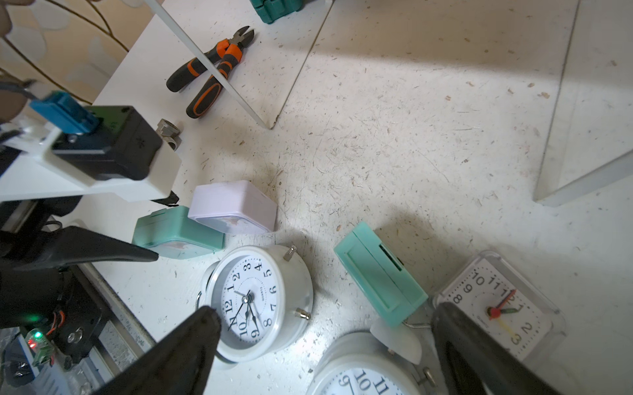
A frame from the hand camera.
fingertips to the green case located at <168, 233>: 18.0 cm
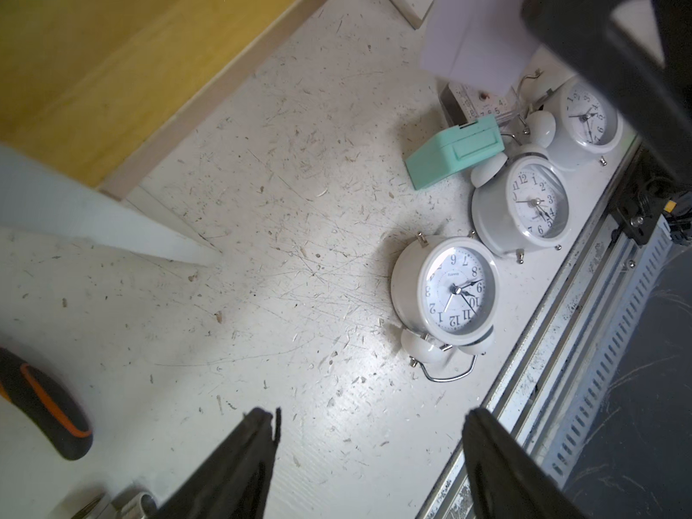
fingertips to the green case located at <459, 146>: 19.3 cm
